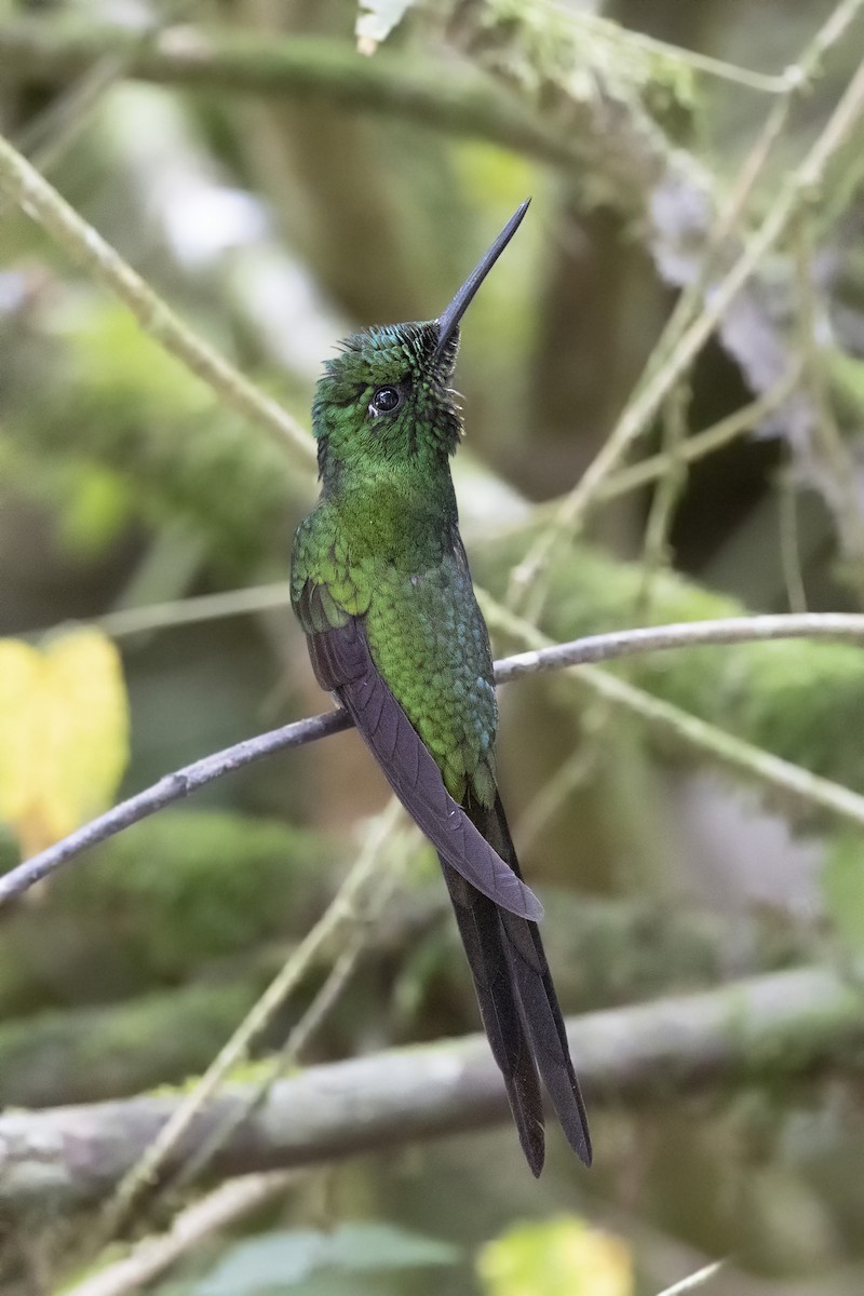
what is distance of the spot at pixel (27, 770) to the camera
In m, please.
Along the camera's viewing axis, the spot at pixel (27, 770) is 0.336 metres out.

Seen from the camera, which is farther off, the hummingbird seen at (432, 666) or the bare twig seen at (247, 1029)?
Seen from the camera, of the hummingbird seen at (432, 666) and the bare twig seen at (247, 1029) the further one is the bare twig.

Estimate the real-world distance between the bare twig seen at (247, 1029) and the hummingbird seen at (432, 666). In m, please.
The bare twig seen at (247, 1029) and the hummingbird seen at (432, 666) sit about 0.085 metres from each other.

